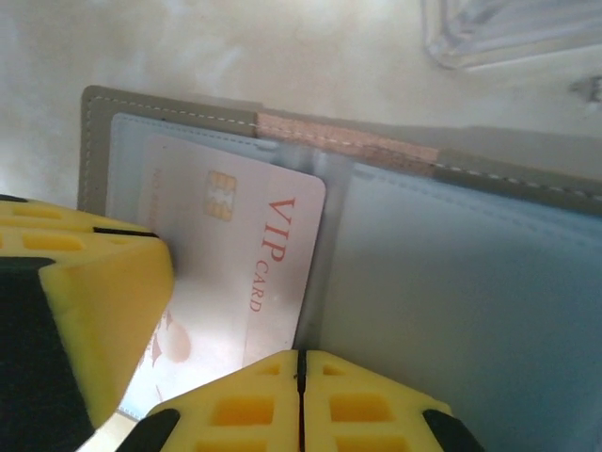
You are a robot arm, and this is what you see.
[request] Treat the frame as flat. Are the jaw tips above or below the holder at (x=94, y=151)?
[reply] below
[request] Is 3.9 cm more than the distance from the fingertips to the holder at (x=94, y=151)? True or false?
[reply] false
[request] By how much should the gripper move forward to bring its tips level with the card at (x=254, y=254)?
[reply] 1.8 cm
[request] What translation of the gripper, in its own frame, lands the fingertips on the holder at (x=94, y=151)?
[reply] left: 6.6 cm, up: 4.4 cm, forward: 4.8 cm
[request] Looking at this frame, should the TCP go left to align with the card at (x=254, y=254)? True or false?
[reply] true
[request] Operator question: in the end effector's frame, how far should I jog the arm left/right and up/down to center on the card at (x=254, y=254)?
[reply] left: 1.3 cm, up: 2.3 cm
